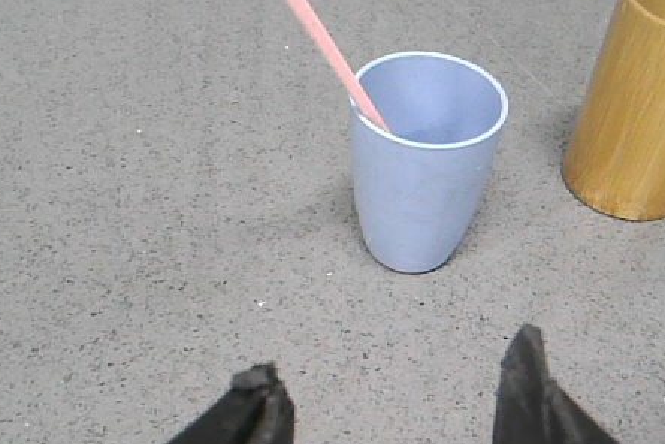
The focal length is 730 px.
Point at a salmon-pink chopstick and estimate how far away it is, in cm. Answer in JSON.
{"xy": [333, 54], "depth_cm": 30.9}
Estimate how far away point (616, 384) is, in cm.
38.3
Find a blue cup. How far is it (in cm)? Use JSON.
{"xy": [423, 174], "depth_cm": 34.9}
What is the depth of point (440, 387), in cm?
37.3
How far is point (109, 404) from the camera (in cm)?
35.1
